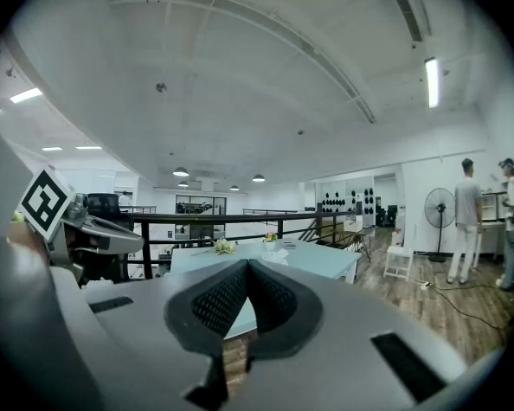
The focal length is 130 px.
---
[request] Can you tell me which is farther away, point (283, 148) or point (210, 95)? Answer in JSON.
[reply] {"result": "point (283, 148)"}
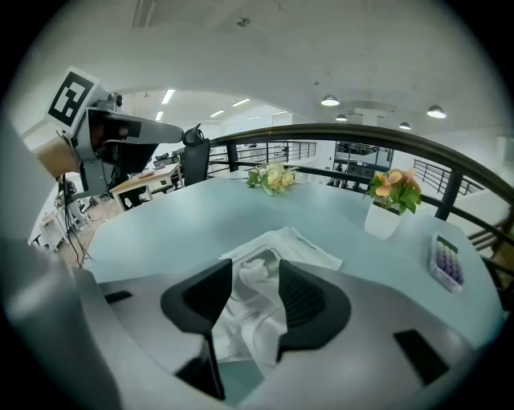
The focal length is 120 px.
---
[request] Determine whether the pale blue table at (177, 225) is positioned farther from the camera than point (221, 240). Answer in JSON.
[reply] {"result": true}
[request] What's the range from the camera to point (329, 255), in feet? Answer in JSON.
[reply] {"result_ft": 0.5}
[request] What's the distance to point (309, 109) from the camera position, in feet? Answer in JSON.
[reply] {"result_ft": 14.0}
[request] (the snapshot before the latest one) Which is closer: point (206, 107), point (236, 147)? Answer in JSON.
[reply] {"result": "point (206, 107)"}
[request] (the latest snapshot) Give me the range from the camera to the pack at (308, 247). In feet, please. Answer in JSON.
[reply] {"result_ft": 0.5}
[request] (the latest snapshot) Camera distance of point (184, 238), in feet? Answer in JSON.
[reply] {"result_ft": 0.7}
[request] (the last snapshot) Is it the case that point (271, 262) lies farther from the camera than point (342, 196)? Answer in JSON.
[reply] {"result": false}
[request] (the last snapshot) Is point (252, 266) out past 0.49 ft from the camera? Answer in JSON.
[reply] {"result": false}
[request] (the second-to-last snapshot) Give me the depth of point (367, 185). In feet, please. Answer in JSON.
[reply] {"result_ft": 13.2}
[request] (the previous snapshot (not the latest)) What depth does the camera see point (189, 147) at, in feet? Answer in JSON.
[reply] {"result_ft": 13.2}
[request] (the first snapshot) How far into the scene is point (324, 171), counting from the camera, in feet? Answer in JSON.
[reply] {"result_ft": 12.3}
